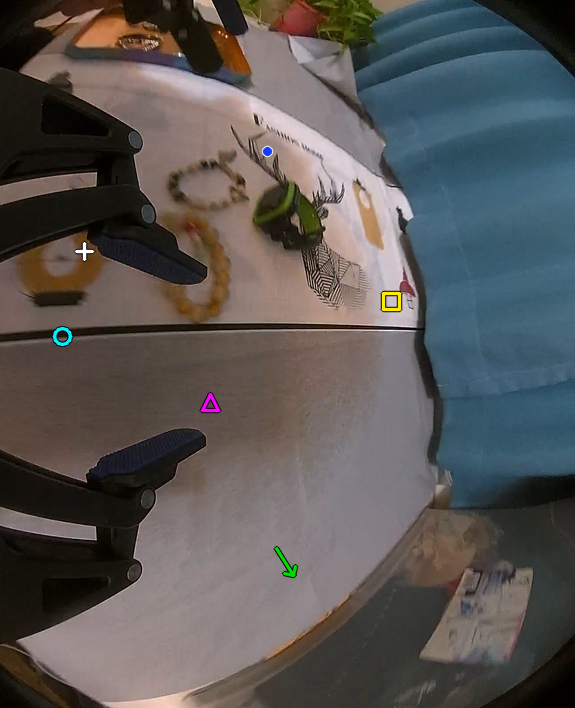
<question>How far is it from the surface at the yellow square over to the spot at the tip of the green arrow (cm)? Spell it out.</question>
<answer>Thirty-eight centimetres</answer>
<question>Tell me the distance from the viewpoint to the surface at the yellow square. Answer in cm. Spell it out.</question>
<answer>Thirty-eight centimetres</answer>
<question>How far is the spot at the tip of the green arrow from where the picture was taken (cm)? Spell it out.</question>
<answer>Twenty centimetres</answer>
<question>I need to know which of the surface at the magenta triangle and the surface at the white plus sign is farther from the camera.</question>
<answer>The surface at the magenta triangle</answer>
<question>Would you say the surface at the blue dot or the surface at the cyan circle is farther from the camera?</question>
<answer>The surface at the blue dot</answer>
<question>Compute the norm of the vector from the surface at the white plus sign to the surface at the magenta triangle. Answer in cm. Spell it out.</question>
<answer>Thirteen centimetres</answer>
